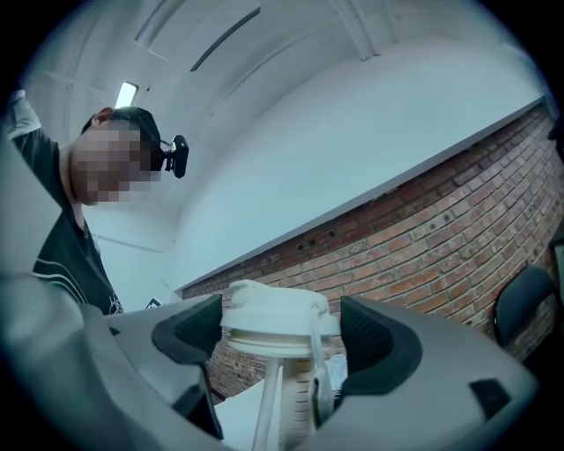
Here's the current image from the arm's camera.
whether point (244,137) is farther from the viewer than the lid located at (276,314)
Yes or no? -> Yes.
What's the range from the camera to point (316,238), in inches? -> Approximately 27.1 inches.
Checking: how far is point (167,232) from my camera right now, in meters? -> Approximately 2.103 meters.
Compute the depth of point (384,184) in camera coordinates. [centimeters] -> Approximately 44.1 centimeters.
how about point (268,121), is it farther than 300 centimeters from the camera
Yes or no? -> No.
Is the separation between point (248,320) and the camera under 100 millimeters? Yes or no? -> Yes.
